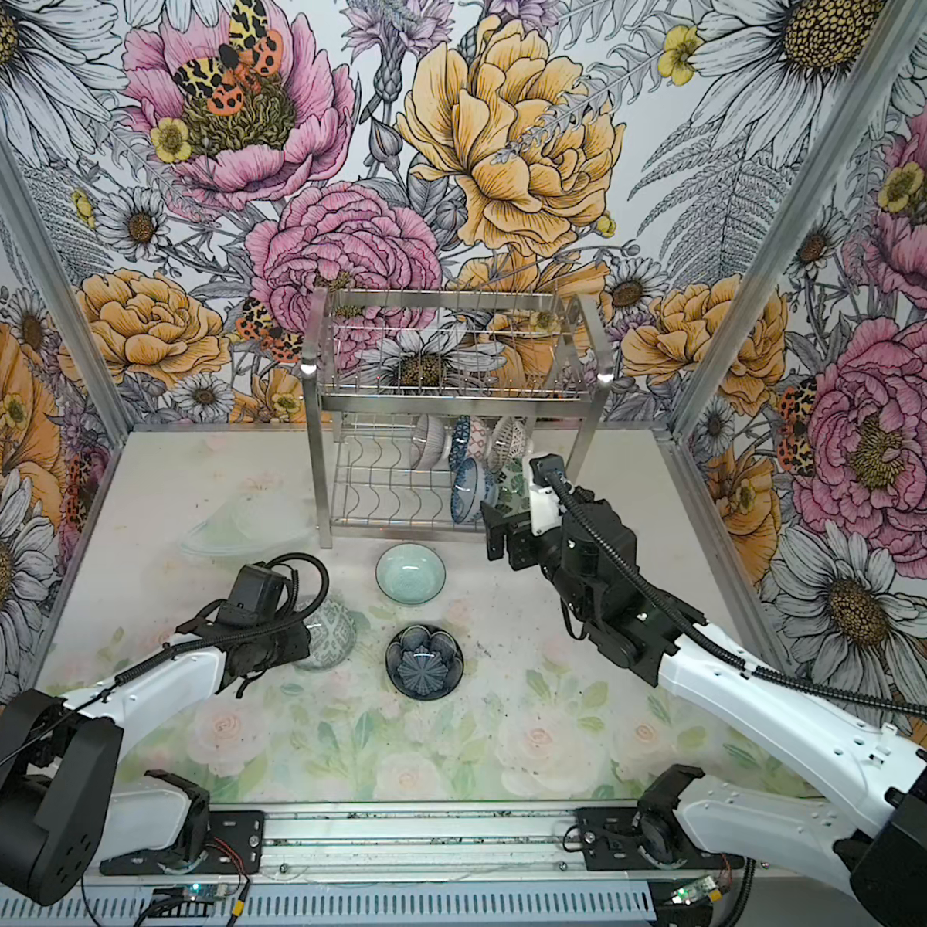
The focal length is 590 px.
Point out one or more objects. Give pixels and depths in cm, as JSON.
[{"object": "blue geometric pattern bowl", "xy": [460, 439], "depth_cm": 115.5}, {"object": "mint green lined bowl", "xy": [410, 573], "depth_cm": 99.6}, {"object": "blue floral pattern bowl", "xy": [464, 481], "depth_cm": 106.9}, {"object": "dark navy flower bowl", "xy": [424, 661], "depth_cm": 89.8}]
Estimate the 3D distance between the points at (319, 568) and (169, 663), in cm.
26.1
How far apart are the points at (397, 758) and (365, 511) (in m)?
0.407
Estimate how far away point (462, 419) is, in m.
1.127
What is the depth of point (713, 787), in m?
0.637
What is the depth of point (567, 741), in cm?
84.4
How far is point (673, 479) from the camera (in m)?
1.159
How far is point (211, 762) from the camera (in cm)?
81.3
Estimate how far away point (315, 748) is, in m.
0.831
